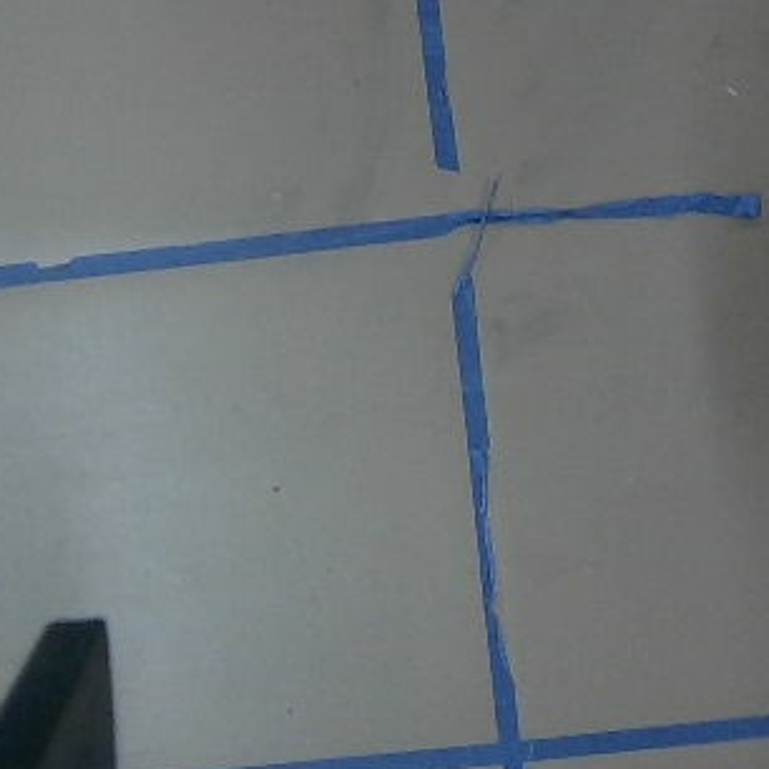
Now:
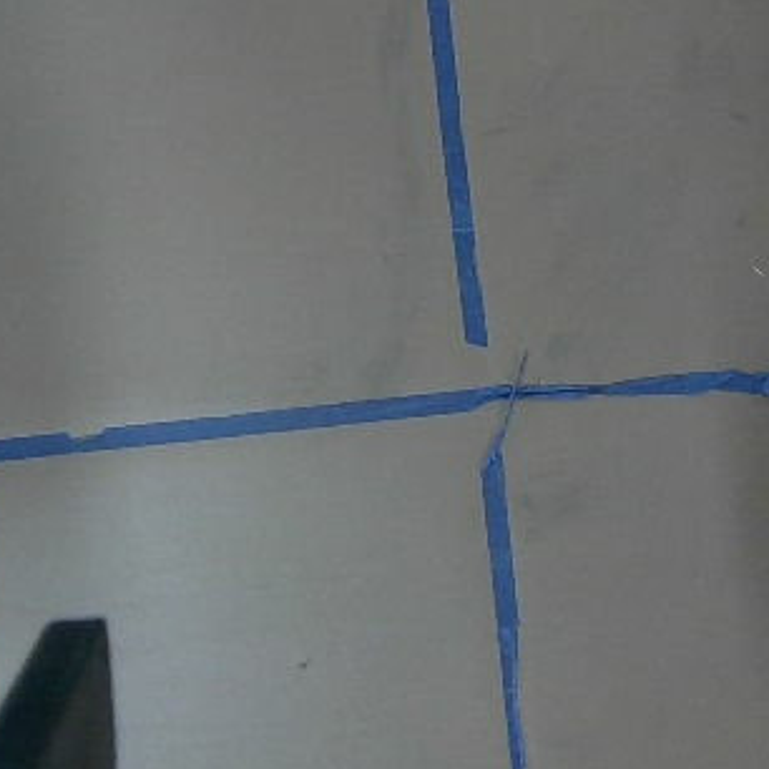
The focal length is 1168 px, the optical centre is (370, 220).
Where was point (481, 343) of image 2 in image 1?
[452, 167]
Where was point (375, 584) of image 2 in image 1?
[347, 407]
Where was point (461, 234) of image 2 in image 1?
[431, 57]
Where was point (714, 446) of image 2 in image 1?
[686, 267]
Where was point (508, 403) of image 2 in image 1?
[480, 227]
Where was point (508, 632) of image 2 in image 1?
[479, 452]
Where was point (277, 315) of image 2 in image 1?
[245, 141]
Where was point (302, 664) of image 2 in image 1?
[275, 486]
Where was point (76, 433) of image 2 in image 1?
[44, 262]
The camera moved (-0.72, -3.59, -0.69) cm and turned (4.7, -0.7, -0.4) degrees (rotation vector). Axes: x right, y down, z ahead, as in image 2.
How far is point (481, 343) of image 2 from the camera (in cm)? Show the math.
In image 1: (452, 167)
Lens distortion: small
Corrected for the turn = (452, 167) rotated by (-4.7, 0.7, 0.4) degrees = (466, 263)
Disparity in y = 263 - 343 = -80 px
Pixels from centre = 263 - 220 = 43 px
Depth = (focal length × move down - pixels from centre × move ahead) / disparity = (1168 × (-3.59) - 43 × (-0.69)) / (-80) = (-4193.12 - (-29.67)) / (-80) = -4163.45 / (-80) = 52.0 cm
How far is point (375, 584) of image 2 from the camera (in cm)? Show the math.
In image 1: (347, 407)
Lens distortion: small
Corrected for the turn = (347, 407) rotated by (-4.7, 0.7, 0.4) degrees = (359, 507)
Disparity in y = 507 - 584 = -77 px
Pixels from centre = 507 - 220 = 287 px
Depth = (focal length × move down - pixels from centre × move ahead) / disparity = (1168 × (-3.59) - 287 × (-0.69)) / (-77) = (-4193.12 - (-198.03)) / (-77) = -3995.09 / (-77) = 51.9 cm
